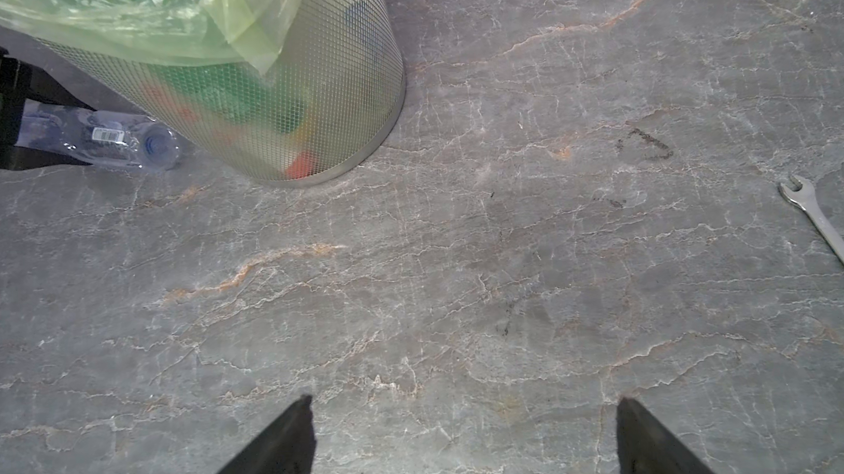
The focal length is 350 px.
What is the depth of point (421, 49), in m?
0.40
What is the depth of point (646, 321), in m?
0.27
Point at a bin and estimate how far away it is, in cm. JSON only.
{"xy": [284, 95], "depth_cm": 24.7}
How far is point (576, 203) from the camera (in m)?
0.31
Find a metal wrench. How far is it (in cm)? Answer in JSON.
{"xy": [802, 196], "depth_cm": 29.0}
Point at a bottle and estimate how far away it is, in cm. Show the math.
Location: (108, 138)
Opposite edges: (95, 164), (102, 110)
Apparent size = sqrt((102 - 95)**2 + (164 - 110)**2) = 54 px
True size ~ 5.3 cm
Distance from the camera = focal length * true size / apparent size = 350 * 5.3 / 54 = 34.4 cm
